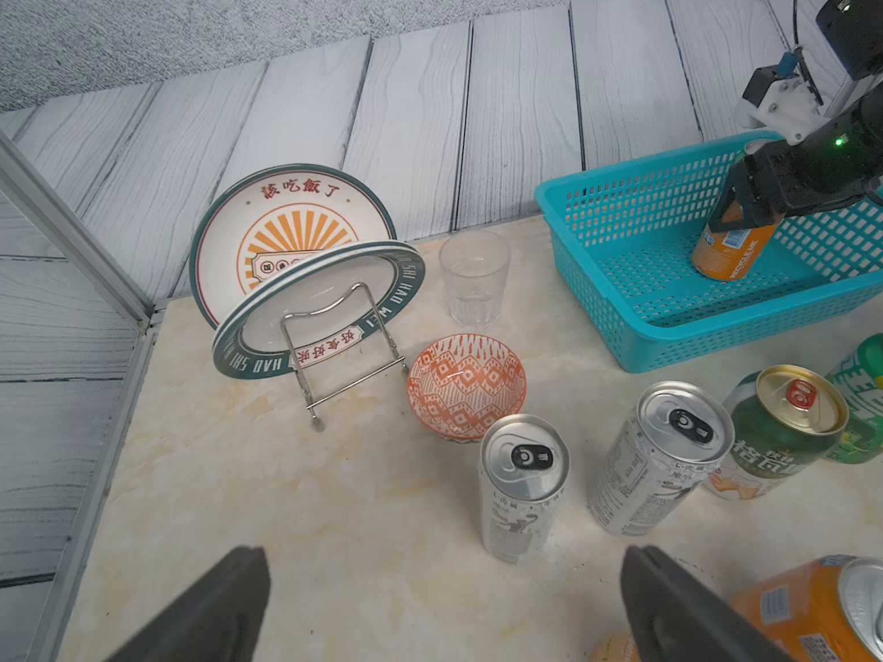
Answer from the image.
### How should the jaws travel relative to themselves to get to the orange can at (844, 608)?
Right 21.3 cm; down 11.7 cm; forward 5.5 cm

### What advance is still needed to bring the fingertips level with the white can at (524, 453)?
About 11.6 cm

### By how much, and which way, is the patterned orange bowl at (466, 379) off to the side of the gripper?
Right 3.8 cm

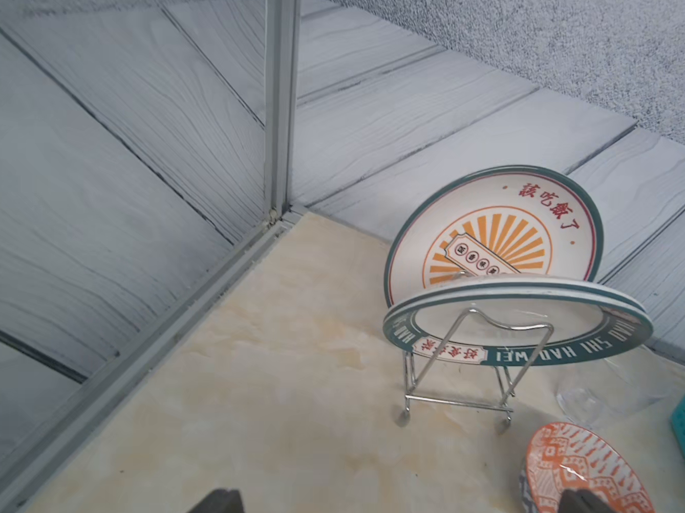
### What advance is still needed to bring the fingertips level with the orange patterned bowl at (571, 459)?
About 16.6 cm

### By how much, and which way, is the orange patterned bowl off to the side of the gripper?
Right 17.1 cm

